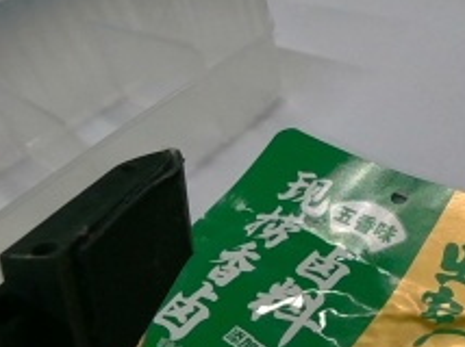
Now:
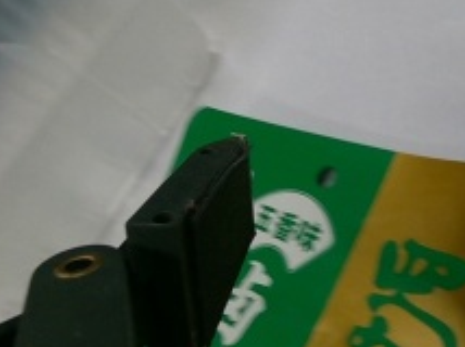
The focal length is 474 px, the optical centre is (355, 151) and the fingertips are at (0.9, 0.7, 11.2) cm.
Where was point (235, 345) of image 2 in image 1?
[327, 293]
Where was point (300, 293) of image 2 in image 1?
[380, 267]
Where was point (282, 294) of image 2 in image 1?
[363, 266]
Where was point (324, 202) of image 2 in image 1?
[398, 213]
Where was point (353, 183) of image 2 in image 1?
[420, 203]
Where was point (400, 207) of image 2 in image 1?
[459, 223]
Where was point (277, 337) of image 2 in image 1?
[361, 291]
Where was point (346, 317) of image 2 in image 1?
[419, 285]
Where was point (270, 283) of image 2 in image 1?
[353, 258]
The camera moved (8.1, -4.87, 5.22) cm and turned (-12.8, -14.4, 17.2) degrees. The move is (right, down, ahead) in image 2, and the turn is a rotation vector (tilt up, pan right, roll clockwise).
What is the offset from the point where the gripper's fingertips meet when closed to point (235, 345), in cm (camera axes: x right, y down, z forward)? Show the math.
Same point in image 1: (327, 293)
Lens distortion: small
With the camera's turn undone = (327, 293) rotated by (12.8, 14.4, -17.2) degrees = (472, 170)
Disparity in x = 472 - 235 = 237 px
Pixels from centre = 472 - 355 = 117 px
Depth = (focal length · move right - pixels from centre · move ahead) / disparity = (474 · 8.1 - 117 · 5.22) / 237 = (3839.4 - 610.74) / 237 = 3228.66 / 237 = 13.6 cm
Right of the camera = (x - centre x) · depth / focal length = (235 - 355) · 13.6 / 474 = -3.4 cm
Down from the camera = (y - centre y) · depth / focal length = (345 - 151) · 13.6 / 474 = 5.6 cm
From the fingertips = (right, down, depth) - fingertips = (-3.4, 5.6, 13.6) - (0.9, 0.7, 11.2) = (-4.3, 4.9, 2.4) cm
Between the fingers? no
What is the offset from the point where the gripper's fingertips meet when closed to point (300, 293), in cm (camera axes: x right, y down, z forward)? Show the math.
Same point in image 1: (380, 267)
Lens distortion: small
With the camera's turn undone = (380, 267) rotated by (12.8, 14.4, -17.2) degrees = (519, 132)
Disparity in x = 519 - 300 = 219 px
Pixels from centre = 519 - 355 = 164 px
Depth = (focal length · move right - pixels from centre · move ahead) / disparity = (474 · 8.1 - 164 · 5.22) / 219 = (3839.4 - 856.08) / 219 = 2983.32 / 219 = 13.6 cm
Right of the camera = (x - centre x) · depth / focal length = (300 - 355) · 13.6 / 474 = -1.6 cm
Down from the camera = (y - centre y) · depth / focal length = (293 - 151) · 13.6 / 474 = 4.1 cm
From the fingertips = (right, down, depth) - fingertips = (-1.6, 4.1, 13.6) - (0.9, 0.7, 11.2) = (-2.5, 3.4, 2.4) cm
Between the fingers? no
